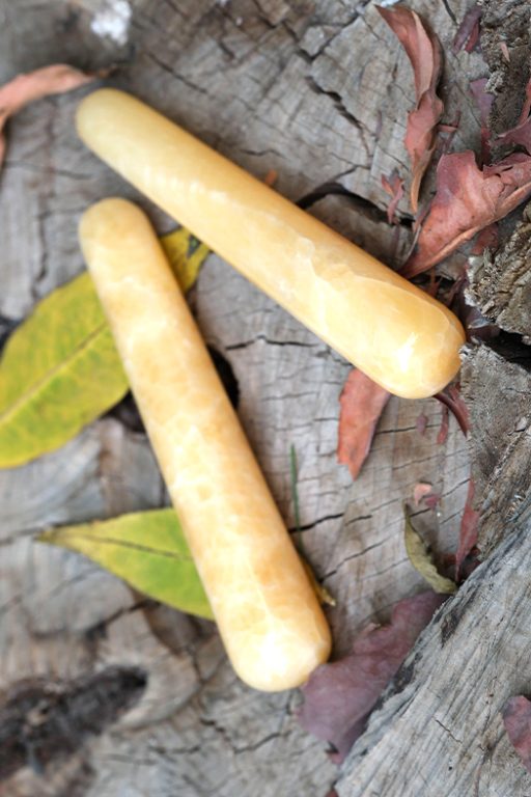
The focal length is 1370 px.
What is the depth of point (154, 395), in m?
0.45
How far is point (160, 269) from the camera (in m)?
0.46
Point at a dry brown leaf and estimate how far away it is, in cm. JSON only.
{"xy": [423, 89], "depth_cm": 40.5}
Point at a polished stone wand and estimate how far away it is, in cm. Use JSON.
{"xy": [204, 457], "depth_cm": 44.1}
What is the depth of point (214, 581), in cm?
43.4
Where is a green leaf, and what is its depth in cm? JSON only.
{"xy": [141, 556], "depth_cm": 47.6}
